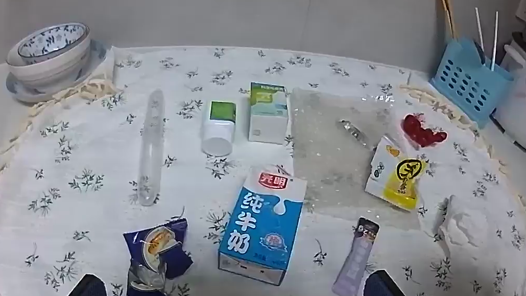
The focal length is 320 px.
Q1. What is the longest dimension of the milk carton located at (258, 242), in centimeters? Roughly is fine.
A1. 11 centimeters.

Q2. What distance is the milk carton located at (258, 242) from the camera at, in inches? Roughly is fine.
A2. 11 inches.

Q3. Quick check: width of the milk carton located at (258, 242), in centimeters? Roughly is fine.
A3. 6 centimeters.

